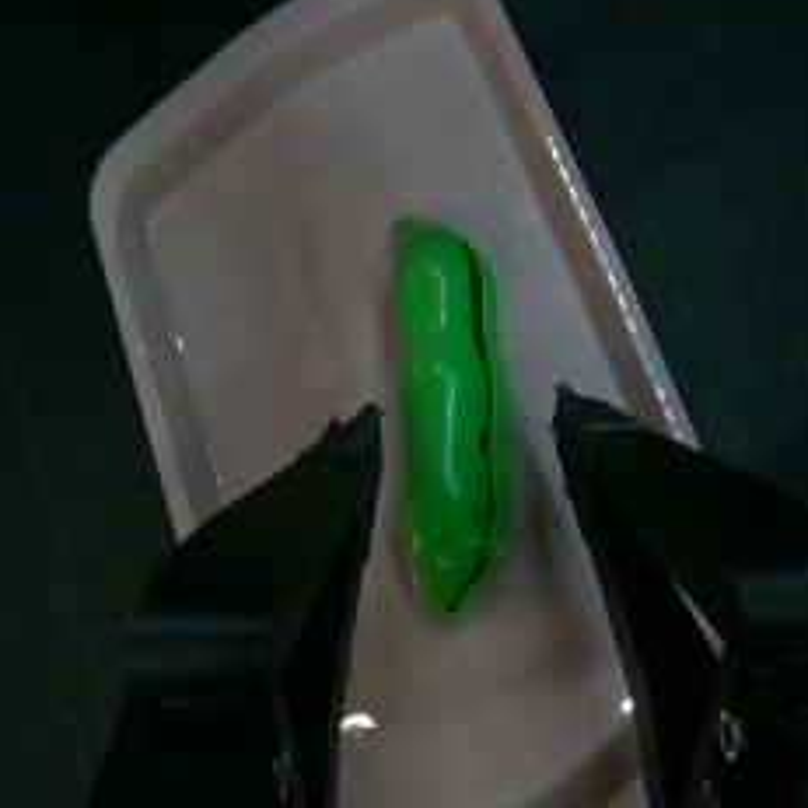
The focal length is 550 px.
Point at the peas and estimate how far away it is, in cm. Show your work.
Position in the image: (449, 407)
Edges: (405, 417), (506, 412)
Size in the image = √((506 - 405)² + (417 - 412)²) = 101 px
Physical size ≈ 3.0 cm
Distance = focal length · physical size / size in the image = 550 · 3.0 / 101 = 16.3 cm
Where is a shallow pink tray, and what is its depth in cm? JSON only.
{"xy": [243, 162], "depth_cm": 21.3}
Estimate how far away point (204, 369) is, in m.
0.20
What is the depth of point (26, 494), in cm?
20.0
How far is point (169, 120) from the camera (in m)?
0.21
